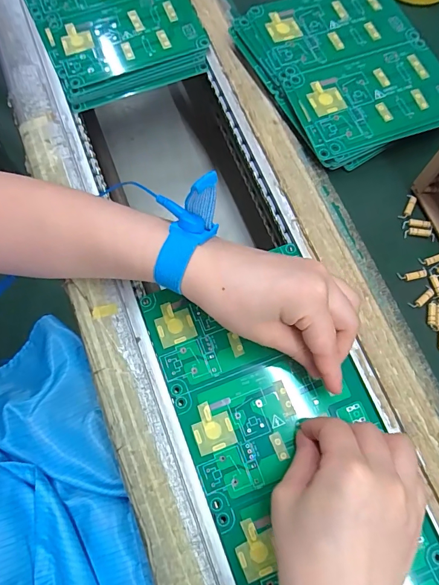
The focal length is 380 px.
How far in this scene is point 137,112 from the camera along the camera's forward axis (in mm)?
516

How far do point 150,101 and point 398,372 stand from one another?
44.1 cm

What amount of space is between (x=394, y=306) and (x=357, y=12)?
0.276 m

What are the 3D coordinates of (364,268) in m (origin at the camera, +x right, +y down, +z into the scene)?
(0.114, -0.018, 0.300)

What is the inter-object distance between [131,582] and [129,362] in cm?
24.5

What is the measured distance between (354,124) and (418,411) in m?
0.231

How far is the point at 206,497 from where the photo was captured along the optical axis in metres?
0.264

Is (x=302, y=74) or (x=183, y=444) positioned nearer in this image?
(x=183, y=444)

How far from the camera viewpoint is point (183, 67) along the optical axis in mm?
379

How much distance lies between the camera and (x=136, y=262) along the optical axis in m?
0.267

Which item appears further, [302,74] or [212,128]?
[212,128]

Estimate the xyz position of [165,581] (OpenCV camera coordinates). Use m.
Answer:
(-0.034, 0.186, 0.238)

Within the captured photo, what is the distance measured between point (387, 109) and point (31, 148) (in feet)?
1.004

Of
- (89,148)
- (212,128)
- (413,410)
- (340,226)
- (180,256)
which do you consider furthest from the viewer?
(212,128)

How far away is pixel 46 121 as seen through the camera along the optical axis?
1.167ft

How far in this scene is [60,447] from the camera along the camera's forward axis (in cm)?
40.7

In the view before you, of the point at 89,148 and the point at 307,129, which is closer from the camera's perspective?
the point at 307,129

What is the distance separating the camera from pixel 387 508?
0.631 ft

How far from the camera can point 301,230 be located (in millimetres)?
319

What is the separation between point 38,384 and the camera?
419 millimetres

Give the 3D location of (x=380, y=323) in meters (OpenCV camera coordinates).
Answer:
(0.123, 0.025, 0.288)

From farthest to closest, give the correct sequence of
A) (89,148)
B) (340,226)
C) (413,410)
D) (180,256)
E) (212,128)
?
1. (212,128)
2. (89,148)
3. (340,226)
4. (413,410)
5. (180,256)

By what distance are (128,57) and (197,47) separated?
0.066 meters
